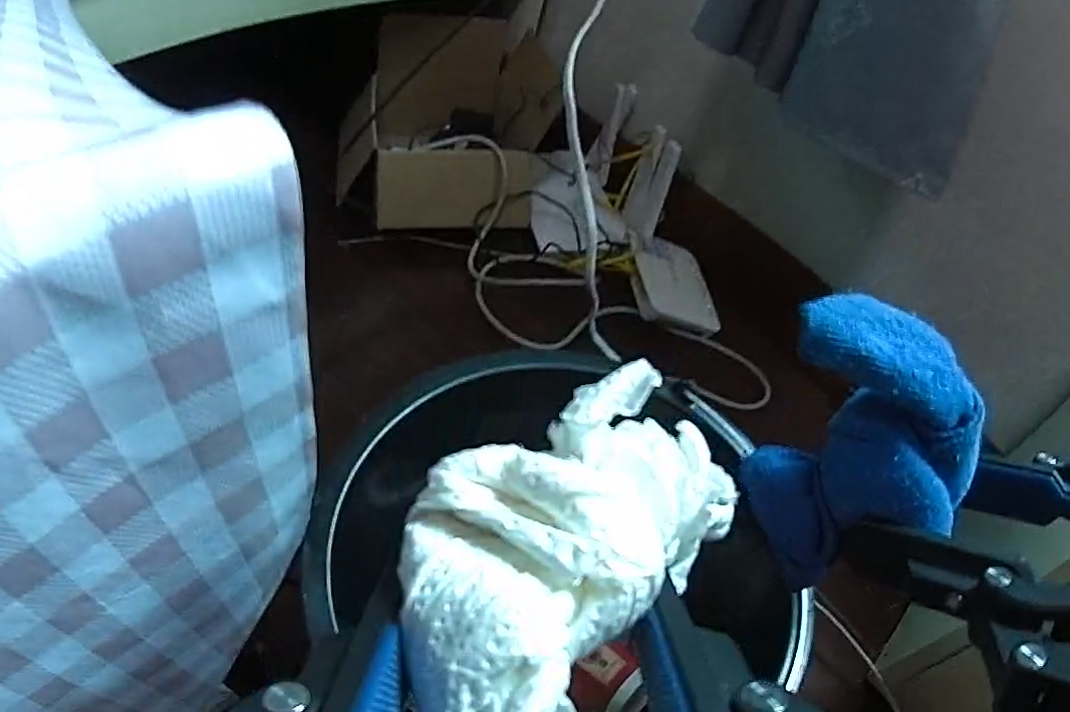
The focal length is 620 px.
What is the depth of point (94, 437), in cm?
9.9
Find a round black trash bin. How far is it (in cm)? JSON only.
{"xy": [361, 486], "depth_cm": 28.4}
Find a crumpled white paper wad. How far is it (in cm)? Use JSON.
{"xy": [552, 557], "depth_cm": 9.6}
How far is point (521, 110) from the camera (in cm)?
76.7
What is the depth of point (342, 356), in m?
0.619
